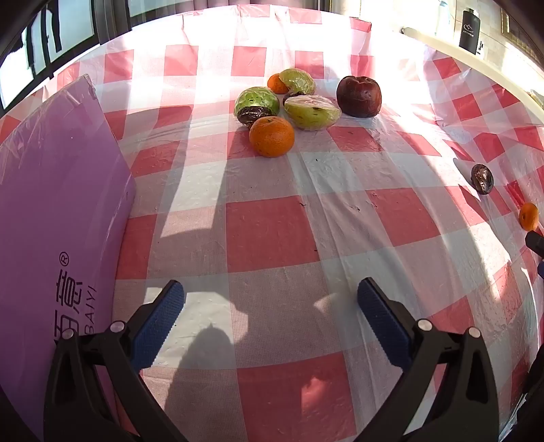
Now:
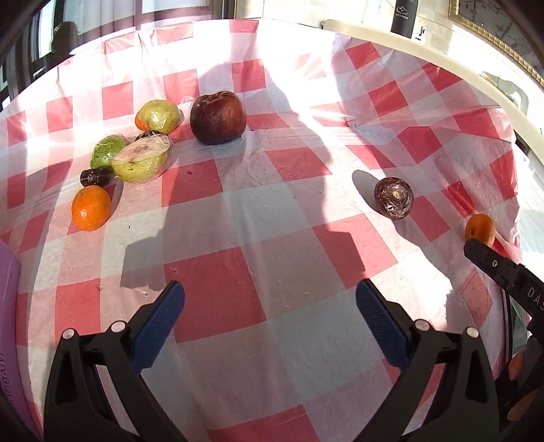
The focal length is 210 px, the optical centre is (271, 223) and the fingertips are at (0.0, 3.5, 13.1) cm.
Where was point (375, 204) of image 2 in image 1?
[471, 182]
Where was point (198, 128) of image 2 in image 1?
[348, 100]
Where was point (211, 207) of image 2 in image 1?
[383, 159]
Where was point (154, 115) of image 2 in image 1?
[298, 80]
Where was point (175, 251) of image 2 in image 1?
[370, 183]
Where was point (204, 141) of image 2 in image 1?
[349, 112]
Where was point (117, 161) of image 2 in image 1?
[297, 105]
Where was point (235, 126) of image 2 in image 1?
[377, 107]
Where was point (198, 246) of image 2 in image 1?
[385, 182]
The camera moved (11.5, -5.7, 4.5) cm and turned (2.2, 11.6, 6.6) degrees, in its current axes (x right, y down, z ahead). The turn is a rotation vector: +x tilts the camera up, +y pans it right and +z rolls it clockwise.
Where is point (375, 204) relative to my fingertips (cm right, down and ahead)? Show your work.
Match in image 1: (471, 182)
Lens distortion: too large to triangulate
Depth ≈ 18.7 cm
Right of the camera ≈ 10.2 cm
Down from the camera ≈ -1.9 cm
Offset = (right, down, depth) − fingertips = (10.2, -1.9, 18.7) − (0.0, 3.5, 13.1) = (10.2, -5.4, 5.6) cm
Between the fingers? no
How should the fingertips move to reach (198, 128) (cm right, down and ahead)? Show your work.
Match in image 1: (348, 100)
Lens distortion: too large to triangulate
Depth ≈ 20.4 cm
Right of the camera ≈ -8.0 cm
Down from the camera ≈ -10.5 cm
Offset = (right, down, depth) − fingertips = (-8.0, -10.5, 20.4) − (0.0, 3.5, 13.1) = (-8.0, -14.0, 7.3) cm
Between the fingers? no
